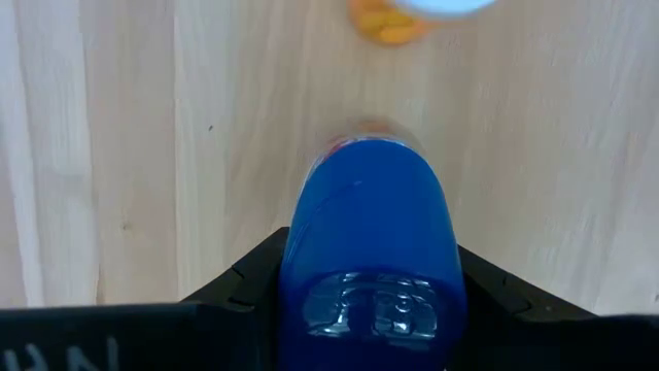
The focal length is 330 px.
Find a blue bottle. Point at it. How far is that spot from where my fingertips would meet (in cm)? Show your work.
Where the fingertips would meet: at (363, 247), depth ~ 11.0 cm
Blue bottle: at (374, 298), depth ~ 6.4 cm
Ahead = object depth - fingertip depth = 6.4 - 11.0 = -4.6 cm
Right of the fingertips ~ -0.2 cm
Down from the fingertips ~ 0.2 cm
Straight-line distance = sqrt(ahead**2 + right**2 + down**2) = sqrt((-4.6)**2 + (-0.2)**2 + 0.2**2) = 4.6 cm
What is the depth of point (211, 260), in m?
0.21
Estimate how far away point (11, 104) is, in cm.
18.3
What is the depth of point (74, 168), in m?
0.19
